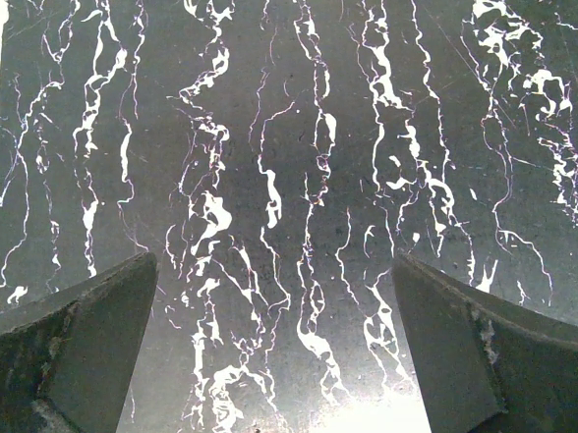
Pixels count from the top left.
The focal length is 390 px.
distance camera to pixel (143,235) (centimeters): 35
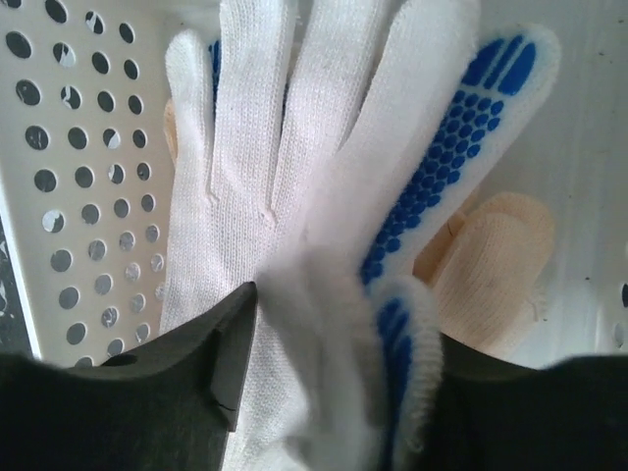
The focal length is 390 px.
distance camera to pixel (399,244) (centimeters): 11
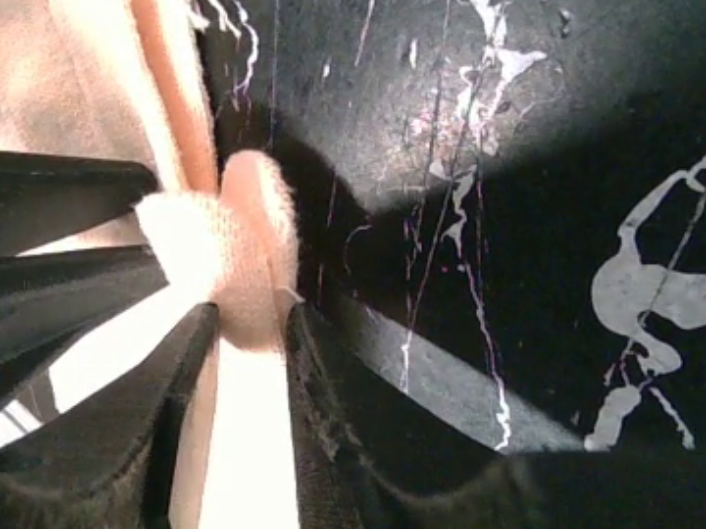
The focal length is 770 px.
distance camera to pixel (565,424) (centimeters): 14
